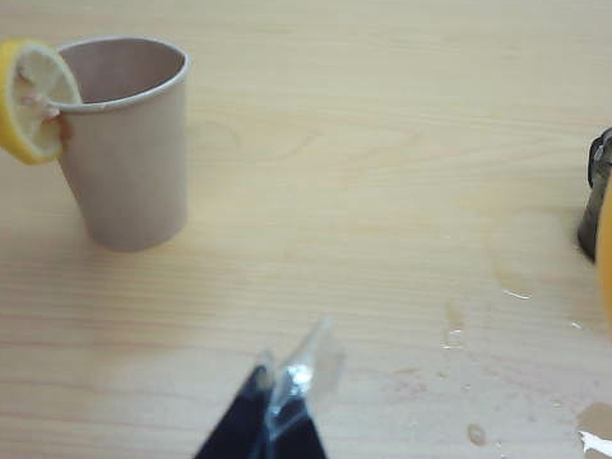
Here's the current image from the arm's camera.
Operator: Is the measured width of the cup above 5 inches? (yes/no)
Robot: no
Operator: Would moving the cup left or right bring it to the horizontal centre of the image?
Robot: right
